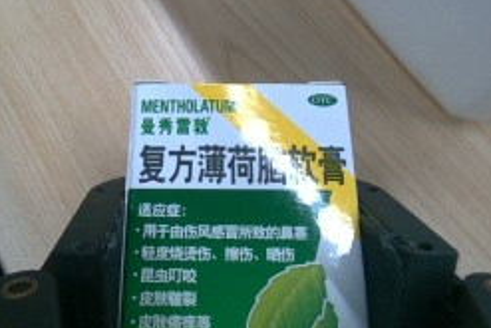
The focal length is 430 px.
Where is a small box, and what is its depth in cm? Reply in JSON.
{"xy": [245, 309], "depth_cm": 7.7}
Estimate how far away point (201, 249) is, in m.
0.080
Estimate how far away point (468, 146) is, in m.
0.144
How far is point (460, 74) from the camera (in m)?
0.128
